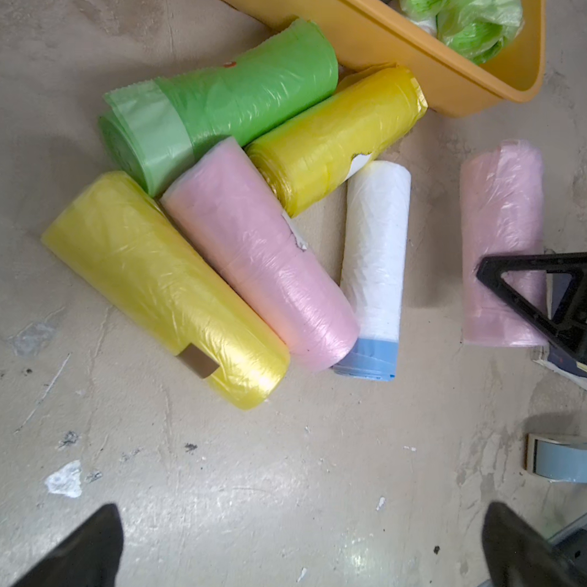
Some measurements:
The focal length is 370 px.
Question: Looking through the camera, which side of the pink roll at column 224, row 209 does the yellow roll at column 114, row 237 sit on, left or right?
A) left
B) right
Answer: A)

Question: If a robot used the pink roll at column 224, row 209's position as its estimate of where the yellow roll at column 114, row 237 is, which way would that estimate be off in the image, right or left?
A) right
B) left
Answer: A)

